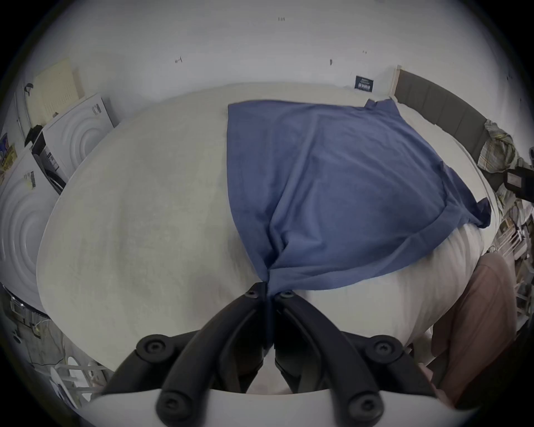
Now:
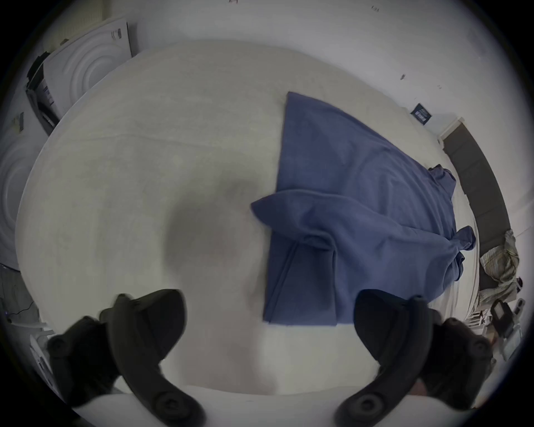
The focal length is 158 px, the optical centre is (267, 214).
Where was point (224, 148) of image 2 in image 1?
[193, 138]
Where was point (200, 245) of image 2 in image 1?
[184, 175]
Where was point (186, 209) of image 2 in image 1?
[176, 165]
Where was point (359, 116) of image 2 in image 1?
[286, 99]
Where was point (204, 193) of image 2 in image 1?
[185, 156]
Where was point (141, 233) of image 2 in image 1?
[149, 185]
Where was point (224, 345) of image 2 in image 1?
[200, 225]
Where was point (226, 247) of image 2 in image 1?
[200, 171]
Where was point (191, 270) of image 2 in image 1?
[179, 187]
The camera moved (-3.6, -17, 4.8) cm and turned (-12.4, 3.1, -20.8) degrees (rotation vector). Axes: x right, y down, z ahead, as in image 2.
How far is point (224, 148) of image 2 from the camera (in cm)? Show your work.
Same point in image 1: (193, 138)
Lens distortion: too large to triangulate
Estimated depth ≈ 17.3 cm
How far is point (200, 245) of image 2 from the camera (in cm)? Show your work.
Same point in image 1: (184, 175)
Lens distortion: too large to triangulate
Estimated depth ≈ 13.6 cm
